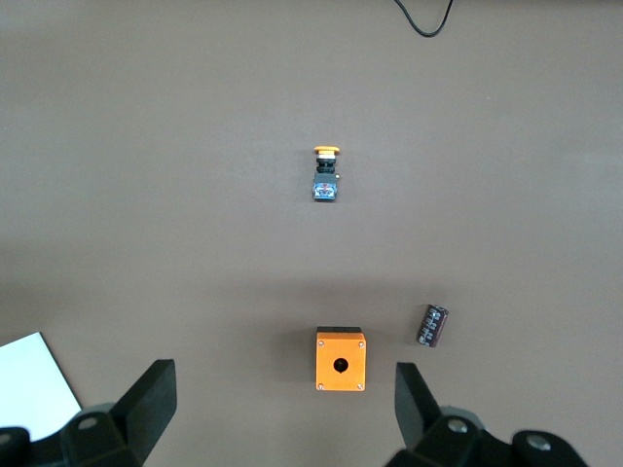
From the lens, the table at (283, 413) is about 24.5 inches away.
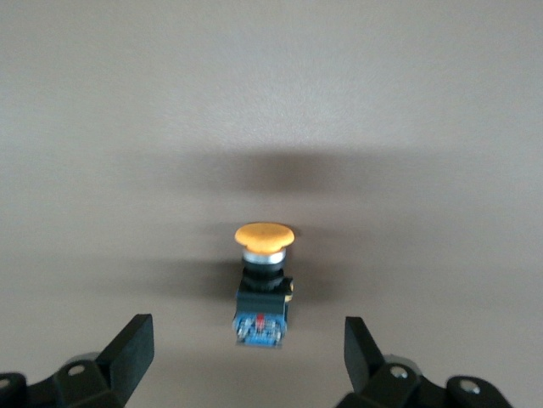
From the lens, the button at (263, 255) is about 8.3 inches away.
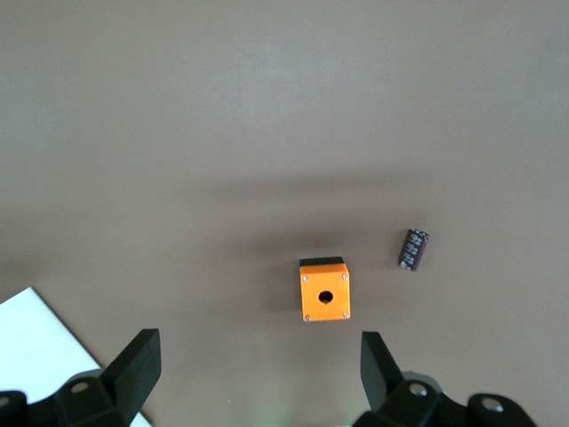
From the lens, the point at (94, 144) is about 20.5 inches away.
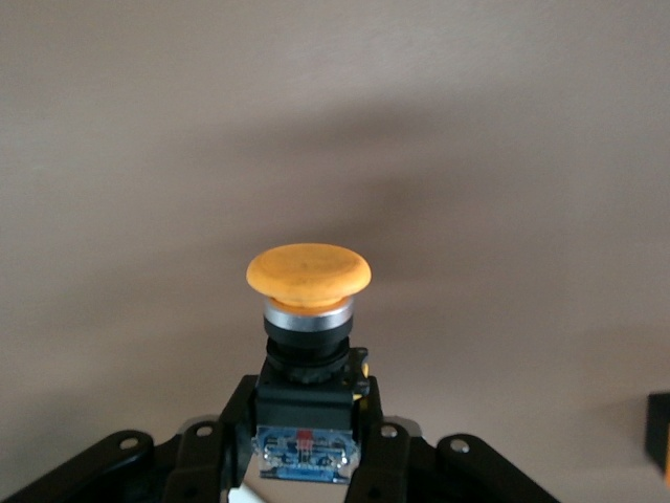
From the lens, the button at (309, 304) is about 5.0 inches away.
